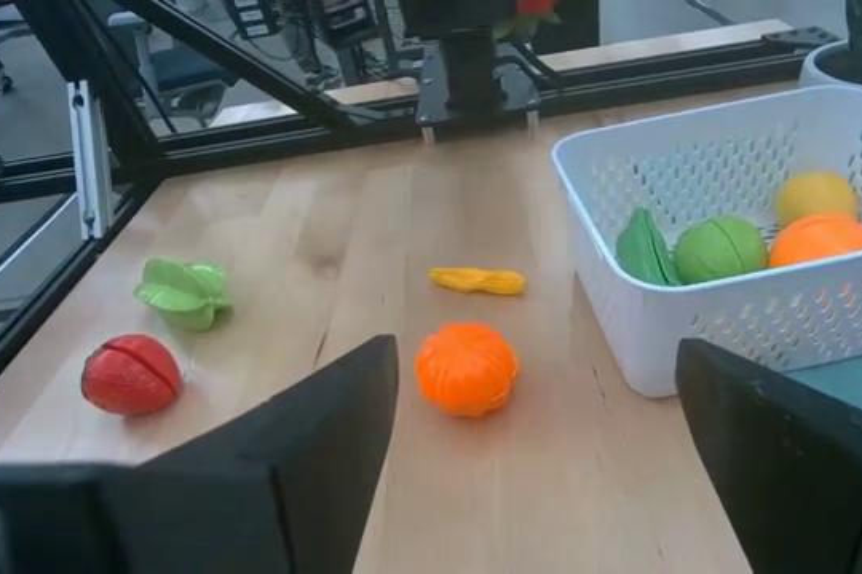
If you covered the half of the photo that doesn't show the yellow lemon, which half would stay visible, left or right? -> right
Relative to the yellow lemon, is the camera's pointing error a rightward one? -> no
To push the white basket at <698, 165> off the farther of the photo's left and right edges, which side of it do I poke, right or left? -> right
